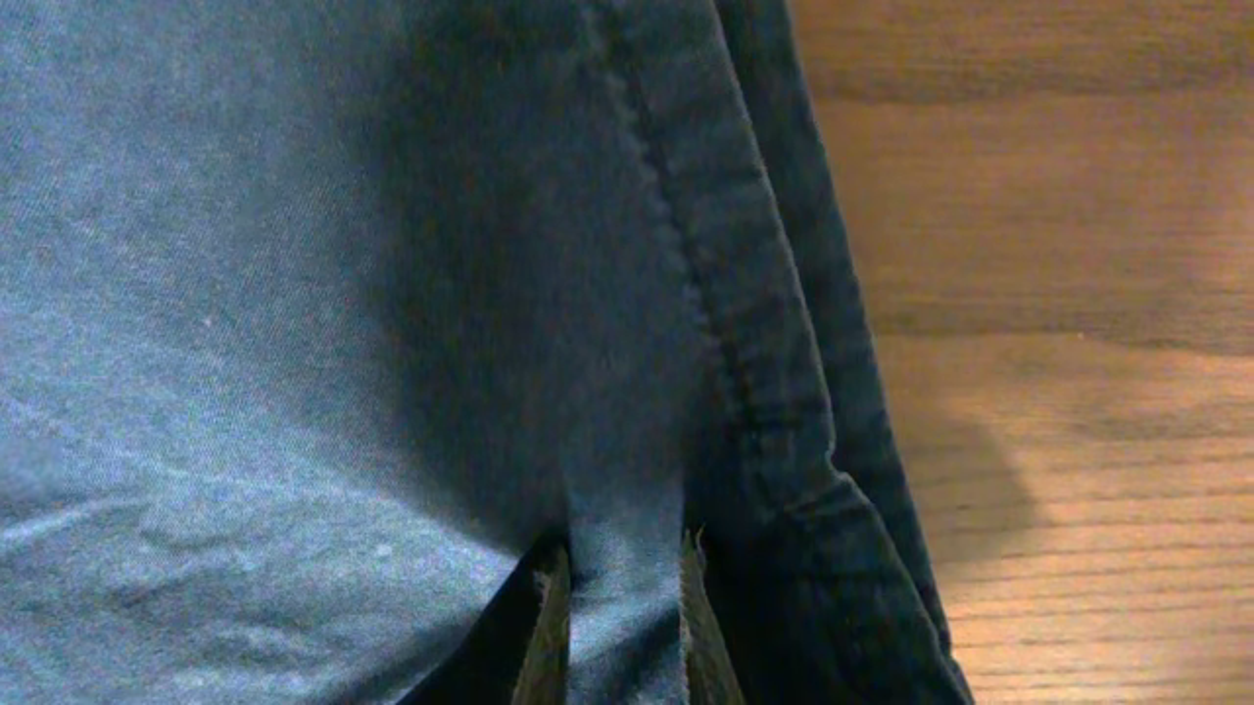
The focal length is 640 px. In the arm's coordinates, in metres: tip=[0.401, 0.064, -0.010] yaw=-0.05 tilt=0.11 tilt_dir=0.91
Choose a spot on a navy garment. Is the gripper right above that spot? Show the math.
Navy garment: at (434, 320)
Spot straight below the gripper: (619, 579)
Gap right in the picture ≈ -0.024 m
Gap up in the picture ≈ 0.040 m
Picture right, in the arm's axes = (cos(yaw), sin(yaw)) = (cos(-0.05), sin(-0.05)) = (0.999, -0.050)
Picture up, in the arm's axes = (-sin(yaw), cos(yaw)) = (0.050, 0.999)
Move = gap right × picture right + gap up × picture up = -0.024 × (0.999, -0.050) + 0.040 × (0.050, 0.999) = (-0.022, 0.041) m
New position = tip + move = (0.401, 0.064) + (-0.022, 0.041) = (0.379, 0.105) m
Length of the move = √((-0.022)² + 0.041²) = 0.047 m
Lined up (within 0.02 m)? 0.047 ≥ 0.02, so no
